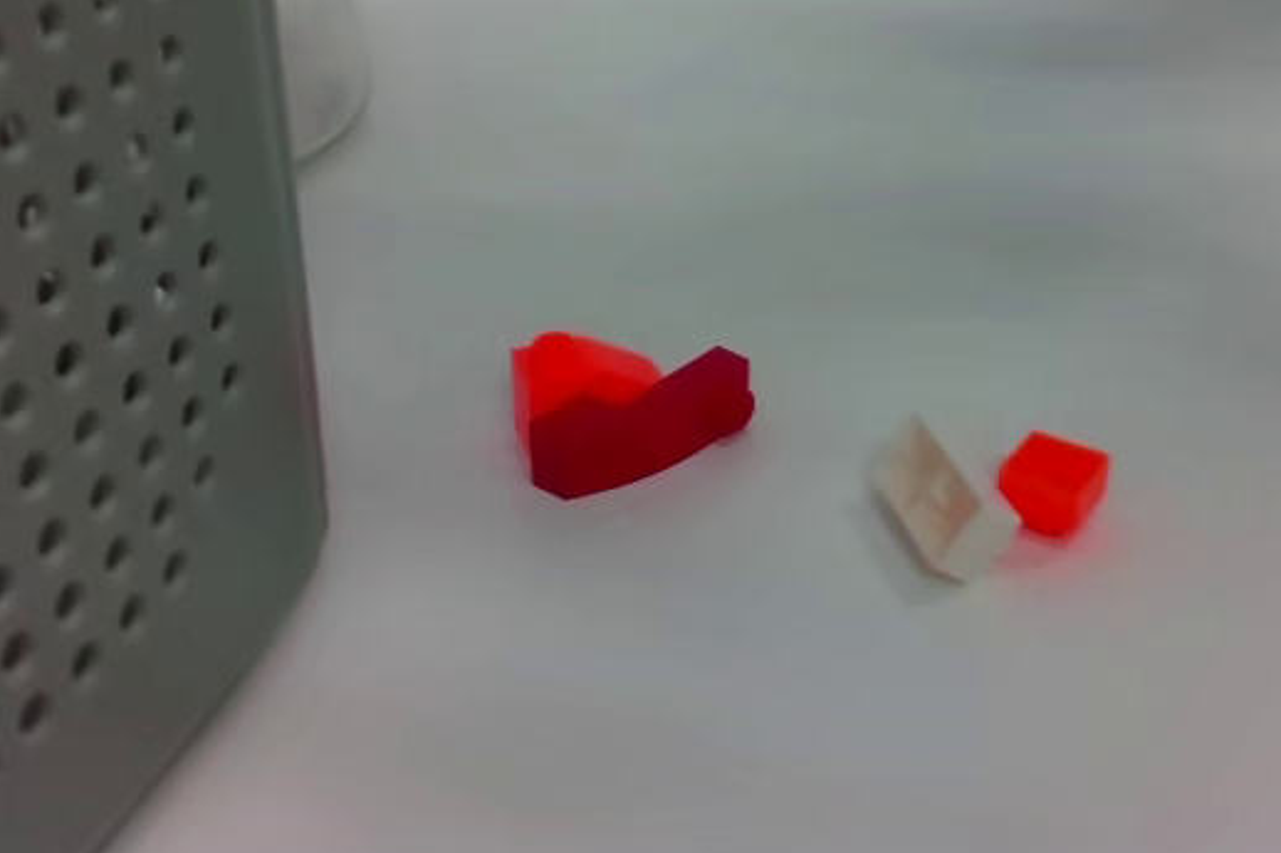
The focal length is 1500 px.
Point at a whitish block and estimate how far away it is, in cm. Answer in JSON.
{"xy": [960, 532], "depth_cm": 26.9}
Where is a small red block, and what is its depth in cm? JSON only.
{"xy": [1054, 478], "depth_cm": 27.9}
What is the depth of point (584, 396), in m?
0.30
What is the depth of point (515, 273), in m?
0.39
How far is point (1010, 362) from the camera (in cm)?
33.9
